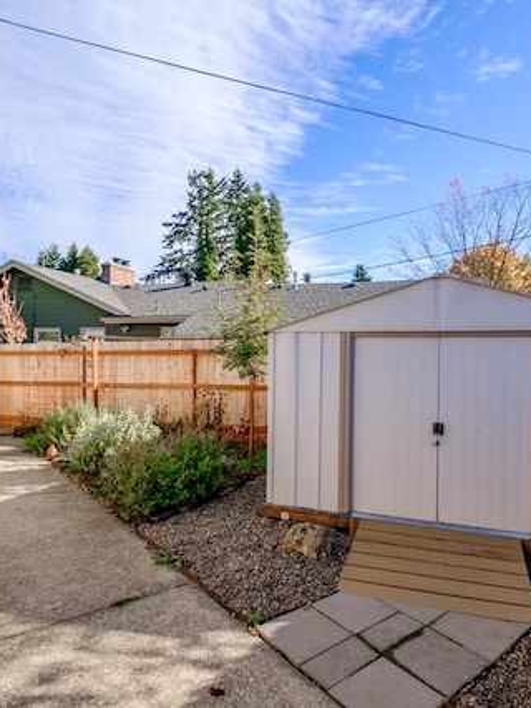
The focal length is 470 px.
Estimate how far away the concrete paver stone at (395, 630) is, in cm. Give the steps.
Edges: (369, 644), (412, 618)
True span ≈ 31.4 cm
Apparent span = sqrt((412 - 369)^2 + (644 - 618)^2) = 50 px
Depth = focal length * true span / apparent span = 470 * 31.4 / 50 = 295.2 cm
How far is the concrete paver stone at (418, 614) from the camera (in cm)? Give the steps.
Edges: (390, 604), (443, 614)
True span ≈ 36.4 cm
Apparent span = sqrt((443 - 390)^2 + (614 - 604)^2) = 54 px
Depth = focal length * true span / apparent span = 470 * 36.4 / 54 = 316.8 cm
